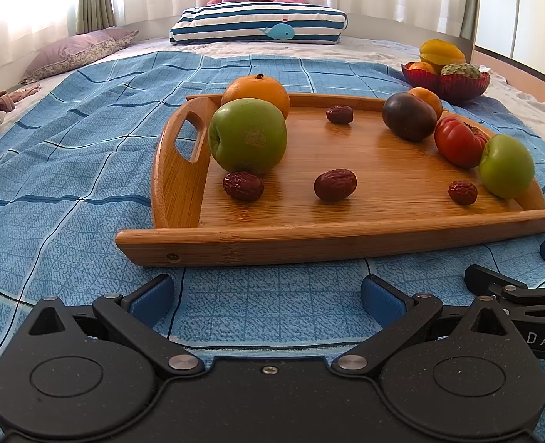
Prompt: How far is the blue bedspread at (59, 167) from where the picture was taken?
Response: Roughly 23.3 cm from the viewpoint.

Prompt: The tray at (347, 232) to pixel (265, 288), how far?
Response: Best guess: 5.4 cm.

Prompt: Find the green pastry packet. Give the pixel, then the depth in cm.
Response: This image doesn't seem to have a green pastry packet in it.

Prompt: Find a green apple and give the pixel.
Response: (247, 136)

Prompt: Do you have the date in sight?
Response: Yes.

